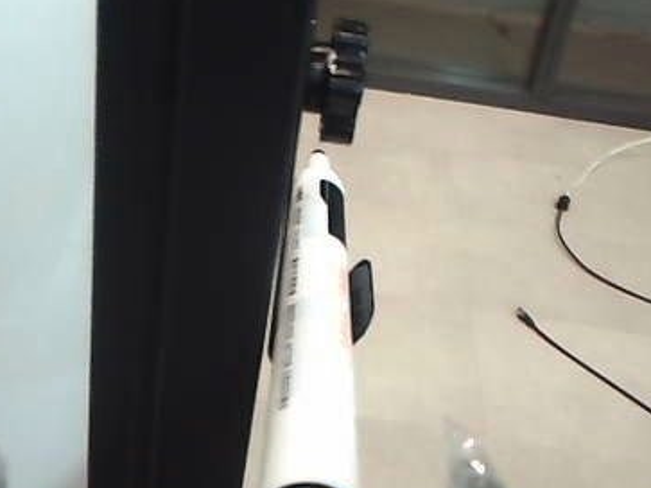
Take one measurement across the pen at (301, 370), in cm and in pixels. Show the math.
Actual span ≈ 1.5 cm
Edge pixels: (270, 369), (354, 374)
Span in the image = √((354 − 270)² + (374 − 369)²) = 84 px
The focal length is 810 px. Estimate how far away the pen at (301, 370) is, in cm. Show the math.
Depth = focal length × actual span / span in the image = 810 × 1.5 / 84 = 14.5 cm
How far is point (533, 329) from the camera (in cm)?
150.7
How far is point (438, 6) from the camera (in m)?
2.133
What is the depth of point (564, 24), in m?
2.146
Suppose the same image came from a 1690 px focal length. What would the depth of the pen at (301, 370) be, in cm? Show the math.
Depth = focal length × actual span / span in the image = 1690 × 1.5 / 84 = 30.2 cm
